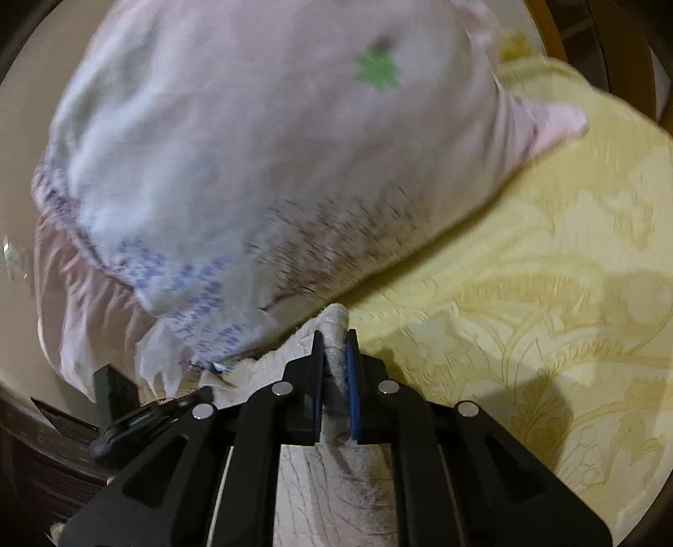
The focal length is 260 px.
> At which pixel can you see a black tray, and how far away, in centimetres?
I can't answer that: there isn't a black tray in the photo.
> How far is point [496, 97] away from point [384, 71] in centimetres?
10.2 cm.
> Point to the bedspread, then give the depth in centimetres.
[526, 295], 12.9 cm
